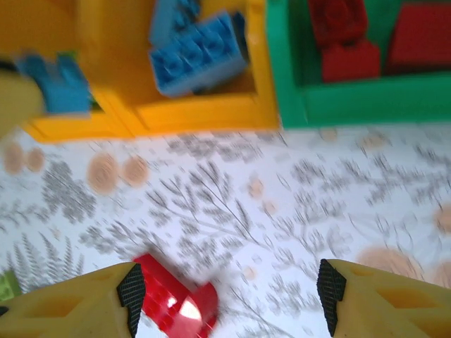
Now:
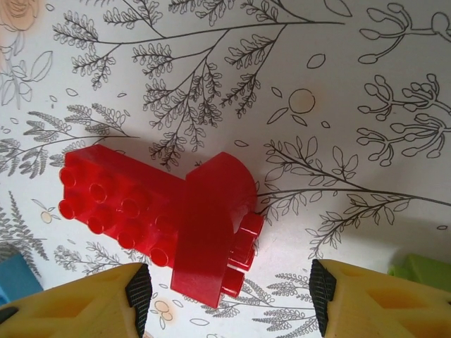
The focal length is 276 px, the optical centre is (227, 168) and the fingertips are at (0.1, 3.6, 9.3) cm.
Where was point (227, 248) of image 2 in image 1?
[196, 332]
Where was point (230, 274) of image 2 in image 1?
out of view
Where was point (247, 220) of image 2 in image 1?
[209, 319]
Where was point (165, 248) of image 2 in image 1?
[166, 322]
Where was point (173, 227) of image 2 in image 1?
[173, 312]
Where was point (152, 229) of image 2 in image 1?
[163, 310]
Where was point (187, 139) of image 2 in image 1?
[193, 269]
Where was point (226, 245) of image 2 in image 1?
[196, 330]
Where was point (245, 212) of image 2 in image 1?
[210, 314]
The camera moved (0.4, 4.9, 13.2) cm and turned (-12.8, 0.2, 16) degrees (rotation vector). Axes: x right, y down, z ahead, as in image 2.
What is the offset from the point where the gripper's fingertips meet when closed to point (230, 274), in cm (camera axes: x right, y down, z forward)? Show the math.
In image 1: out of view, so can't triangulate
Depth by eye ≈ 10.3 cm
Right of the camera = (x − centre x) × depth / focal length = (230 − 227) × 10.3 / 276 = 0.1 cm
Down from the camera = (y − centre y) × depth / focal length = (274 − 168) × 10.3 / 276 = 4.0 cm
Offset = (right, down, depth) − fingertips = (0.1, 4.0, 10.3) − (0.1, 3.6, 9.3) = (0.0, 0.4, 1.0) cm
Would the fingertips close on that exact spot? maybe
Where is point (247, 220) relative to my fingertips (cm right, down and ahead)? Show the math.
In image 1: (209, 319)
Lens distortion: small, but there's too little parallax to triangulate reliably
Depth by eye ≈ 10.9 cm
Right of the camera = (x − centre x) × depth / focal length = (247 − 227) × 10.9 / 276 = 0.8 cm
Down from the camera = (y − centre y) × depth / focal length = (220 − 168) × 10.9 / 276 = 2.1 cm
Offset = (right, down, depth) − fingertips = (0.8, 2.1, 10.9) − (0.1, 3.6, 9.3) = (0.7, -1.5, 1.6) cm
Would the fingertips close on that exact spot? no
